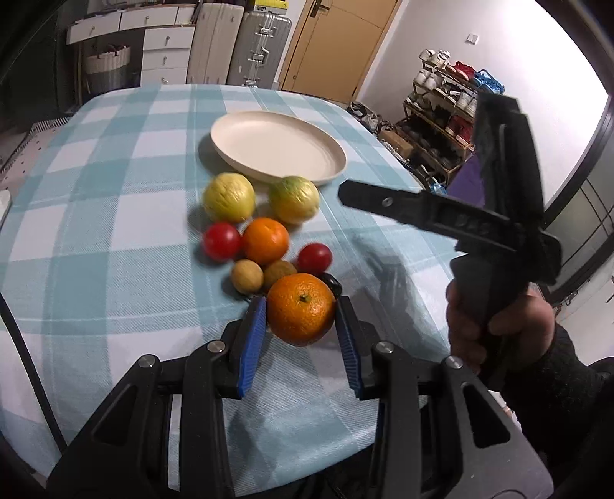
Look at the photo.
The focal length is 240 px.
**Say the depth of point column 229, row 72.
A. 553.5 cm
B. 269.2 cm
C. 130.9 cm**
C.

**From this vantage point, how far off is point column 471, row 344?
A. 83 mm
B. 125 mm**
B.

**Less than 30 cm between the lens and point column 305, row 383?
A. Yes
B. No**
A.

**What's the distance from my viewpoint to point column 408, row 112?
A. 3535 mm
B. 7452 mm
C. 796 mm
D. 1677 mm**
D.

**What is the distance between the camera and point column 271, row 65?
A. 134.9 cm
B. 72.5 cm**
A.

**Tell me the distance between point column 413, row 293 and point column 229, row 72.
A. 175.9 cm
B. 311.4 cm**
A.

